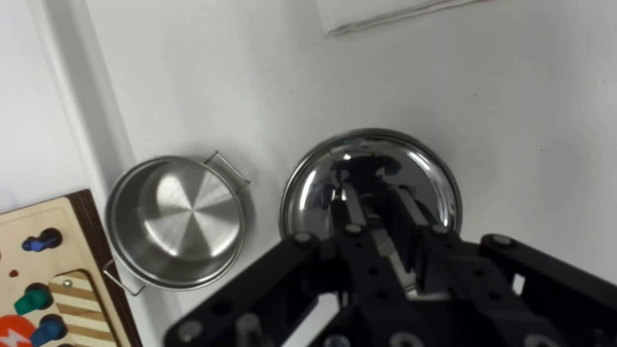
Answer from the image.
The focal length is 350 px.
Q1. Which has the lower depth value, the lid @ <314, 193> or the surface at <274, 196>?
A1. the lid @ <314, 193>

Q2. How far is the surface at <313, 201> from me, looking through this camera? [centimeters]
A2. 18.5 cm

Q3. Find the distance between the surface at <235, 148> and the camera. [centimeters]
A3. 27.8 cm

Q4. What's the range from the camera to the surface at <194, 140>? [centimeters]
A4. 27.8 cm

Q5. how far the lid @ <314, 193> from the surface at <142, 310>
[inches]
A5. 7.9 in

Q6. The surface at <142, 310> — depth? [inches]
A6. 11.3 in

